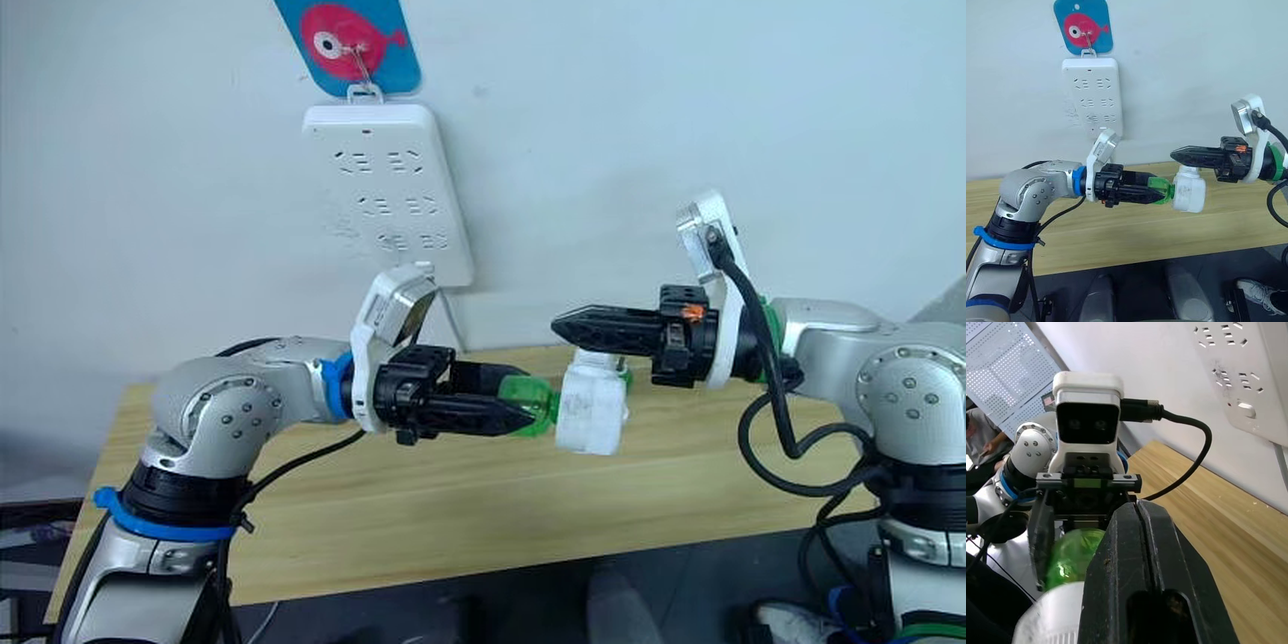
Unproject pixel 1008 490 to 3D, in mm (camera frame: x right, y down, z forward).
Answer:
(-148, 9, 321)

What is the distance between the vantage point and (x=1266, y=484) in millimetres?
385

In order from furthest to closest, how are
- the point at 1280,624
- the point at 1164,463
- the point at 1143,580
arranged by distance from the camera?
1. the point at 1164,463
2. the point at 1280,624
3. the point at 1143,580

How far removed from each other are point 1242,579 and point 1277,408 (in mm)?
226

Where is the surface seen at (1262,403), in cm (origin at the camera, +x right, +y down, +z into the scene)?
(11.5, -6.7, 22.7)

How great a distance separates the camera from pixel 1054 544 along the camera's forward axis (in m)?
0.156

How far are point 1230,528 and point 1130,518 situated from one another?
1.190ft

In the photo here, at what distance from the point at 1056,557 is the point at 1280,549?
0.315 meters

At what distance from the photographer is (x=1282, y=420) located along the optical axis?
219 millimetres

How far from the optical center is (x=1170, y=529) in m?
0.075

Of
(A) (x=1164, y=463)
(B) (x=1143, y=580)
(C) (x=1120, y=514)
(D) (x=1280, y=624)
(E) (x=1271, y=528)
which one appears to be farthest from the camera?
(A) (x=1164, y=463)

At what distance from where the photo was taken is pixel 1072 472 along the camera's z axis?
0.593 ft

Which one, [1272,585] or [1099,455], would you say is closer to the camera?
[1099,455]

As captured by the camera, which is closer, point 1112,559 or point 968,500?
point 1112,559

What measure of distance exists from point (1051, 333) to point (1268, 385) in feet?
2.953

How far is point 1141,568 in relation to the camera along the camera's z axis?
0.206 feet

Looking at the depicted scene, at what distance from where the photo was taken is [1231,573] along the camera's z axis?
1.162 feet

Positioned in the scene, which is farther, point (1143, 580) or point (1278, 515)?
point (1278, 515)

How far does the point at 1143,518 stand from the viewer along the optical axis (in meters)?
0.079

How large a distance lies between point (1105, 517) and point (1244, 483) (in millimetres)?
334

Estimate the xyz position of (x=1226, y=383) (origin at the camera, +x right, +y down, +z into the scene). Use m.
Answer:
(0.094, -0.094, 0.250)

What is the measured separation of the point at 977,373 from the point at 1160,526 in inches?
54.82

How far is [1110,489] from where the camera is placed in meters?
0.191
